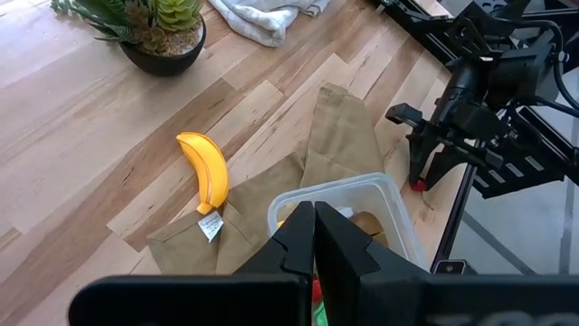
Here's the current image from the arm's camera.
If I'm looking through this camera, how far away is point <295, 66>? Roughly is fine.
I'd estimate 18 inches.
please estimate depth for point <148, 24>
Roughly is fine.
Point <148, 24> sits about 12 inches away.
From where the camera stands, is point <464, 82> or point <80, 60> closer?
It looks like point <80, 60> is nearer.
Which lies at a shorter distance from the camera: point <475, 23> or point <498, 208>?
Point <475, 23>, it seems.
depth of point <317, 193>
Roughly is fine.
Maybe 13 inches.
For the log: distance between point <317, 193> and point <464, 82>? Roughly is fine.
Approximately 11 inches.
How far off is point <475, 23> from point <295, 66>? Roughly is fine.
I'd say 10 inches.
